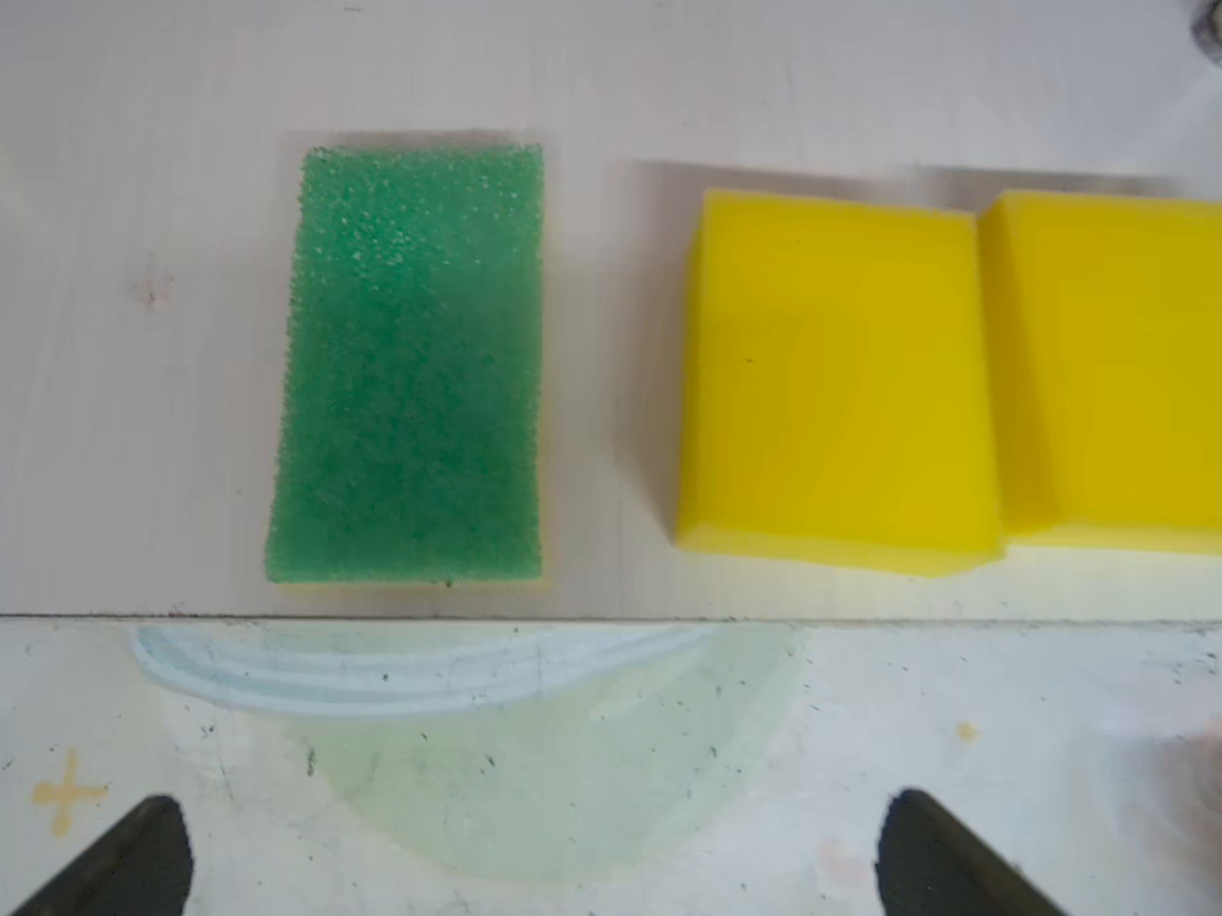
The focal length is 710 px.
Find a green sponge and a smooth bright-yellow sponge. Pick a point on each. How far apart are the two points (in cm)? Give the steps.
Green sponge: pixel (412, 385), depth ≈ 18.0 cm
Smooth bright-yellow sponge: pixel (834, 375), depth ≈ 17.2 cm
Difference across the image ≈ 10.3 cm
Depth difference = 18.0 - 17.2 = 0.8 cm
Distance = sqrt(difference across the image^2 + depth difference^2) = sqrt(10.3^2 + 0.8^2) = 10.3 cm
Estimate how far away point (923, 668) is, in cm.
24.3
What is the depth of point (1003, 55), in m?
0.236
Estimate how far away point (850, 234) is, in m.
0.183
